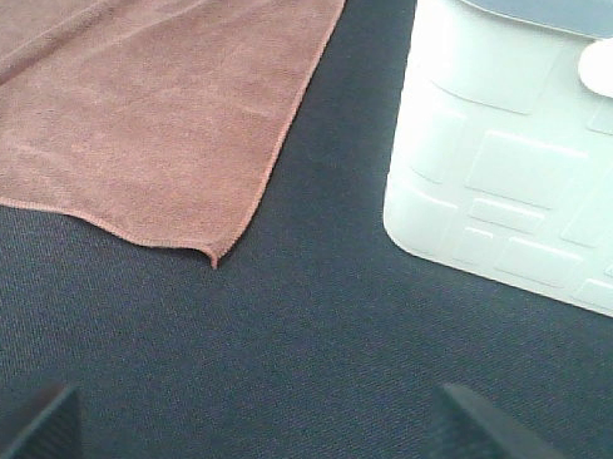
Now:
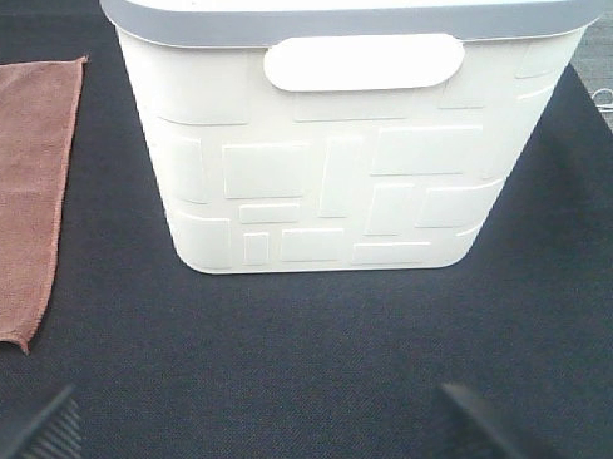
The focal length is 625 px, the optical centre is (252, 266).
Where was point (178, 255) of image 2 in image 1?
[383, 223]
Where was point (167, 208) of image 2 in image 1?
[393, 174]
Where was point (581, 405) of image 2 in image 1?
out of view
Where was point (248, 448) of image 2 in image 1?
[397, 444]
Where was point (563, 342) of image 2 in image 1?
out of view
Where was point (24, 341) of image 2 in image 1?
[216, 257]
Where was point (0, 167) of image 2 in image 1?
[240, 81]
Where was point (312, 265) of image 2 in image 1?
[526, 282]
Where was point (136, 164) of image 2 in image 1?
[369, 117]
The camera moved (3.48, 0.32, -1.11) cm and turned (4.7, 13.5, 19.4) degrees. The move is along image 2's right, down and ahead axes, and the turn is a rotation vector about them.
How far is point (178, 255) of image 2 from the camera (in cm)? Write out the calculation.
Match in image 1: (383, 223)
Lens distortion: small
With the camera's turn undone = (383, 223) rotated by (-4.7, -13.5, -19.4) degrees = (224, 258)
Disparity in x = 224 - 178 = 46 px
Pixels from centre = 224 - 252 = -28 px
Depth = (focal length * move right - pixels from centre * move ahead) / disparity = (625 * 3.48 - (-28) * (-1.11)) / 46 = (2175 - 31.08) / 46 = 2143.92 / 46 = 46.6 cm
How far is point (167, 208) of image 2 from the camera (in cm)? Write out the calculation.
Match in image 1: (393, 174)
Lens distortion: small
With the camera's turn undone = (393, 174) rotated by (-4.7, -13.5, -19.4) degrees = (217, 210)
Disparity in x = 217 - 167 = 50 px
Pixels from centre = 217 - 252 = -35 px
Depth = (focal length * move right - pixels from centre * move ahead) / disparity = (625 * 3.48 - (-35) * (-1.11)) / 50 = (2175 - 38.85) / 50 = 2136.15 / 50 = 42.7 cm
